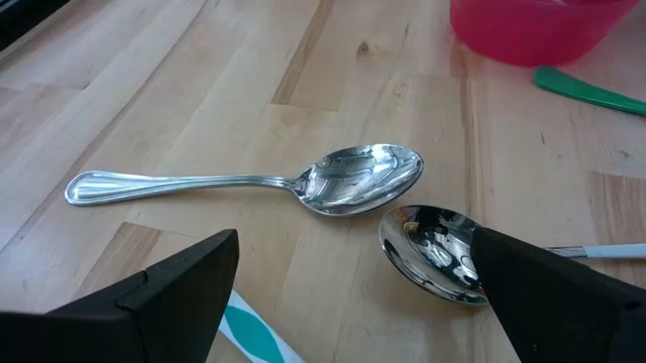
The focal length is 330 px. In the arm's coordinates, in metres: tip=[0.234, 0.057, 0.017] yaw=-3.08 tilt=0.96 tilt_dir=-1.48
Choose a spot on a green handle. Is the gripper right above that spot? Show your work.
Green handle: pixel (590, 93)
Where the gripper would land: (353, 280)
Offset right in the picture: about 0.151 m
Offset up in the picture: about 0.111 m
Picture right, in the arm's axes = (cos(yaw), sin(yaw)) = (cos(-3.08), sin(-3.08)) = (-0.998, -0.062)
Picture up, in the arm's axes = (-sin(yaw), cos(yaw)) = (0.062, -0.998)
Move = offset right * picture right + offset up * picture up = 0.151 * (-0.998, -0.062) + 0.111 * (0.062, -0.998) = (-0.144, -0.120) m
Goal = tip + move = (0.234, 0.057) + (-0.144, -0.120) = (0.090, -0.063) m
Length of the move = sqrt((-0.144)^2 + (-0.120)^2) = 0.187 m
Lined up (within 0.02 m)? 0.187 >= 0.02, so no
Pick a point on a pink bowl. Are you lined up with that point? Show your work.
Pink bowl: pixel (525, 25)
Where the gripper would land: (353, 280)
Offset right in the picture: about 0.108 m
Offset up in the picture: about 0.140 m
Picture right, in the arm's axes = (cos(yaw), sin(yaw)) = (cos(-3.08), sin(-3.08)) = (-0.998, -0.062)
Picture up, in the arm's axes = (-sin(yaw), cos(yaw)) = (0.062, -0.998)
Move = offset right * picture right + offset up * picture up = 0.108 * (-0.998, -0.062) + 0.140 * (0.062, -0.998) = (-0.099, -0.146) m
Goal = tip + move = (0.234, 0.057) + (-0.099, -0.146) = (0.135, -0.089) m
Length of the move = sqrt((-0.099)^2 + (-0.146)^2) = 0.176 m
Lined up (within 0.02 m)? 0.176 >= 0.02, so no
